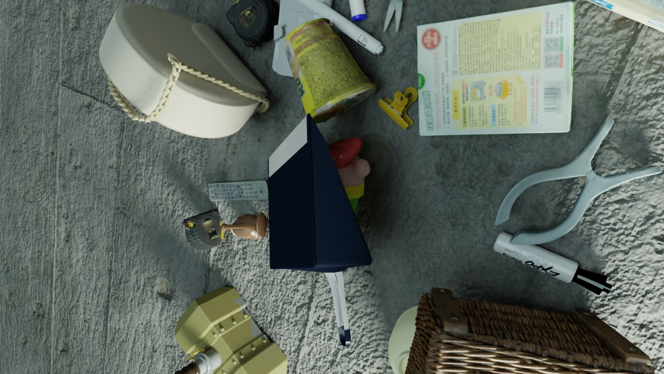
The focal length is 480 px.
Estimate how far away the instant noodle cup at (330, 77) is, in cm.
60.7
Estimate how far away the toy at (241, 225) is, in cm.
75.8
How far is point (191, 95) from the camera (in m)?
0.614
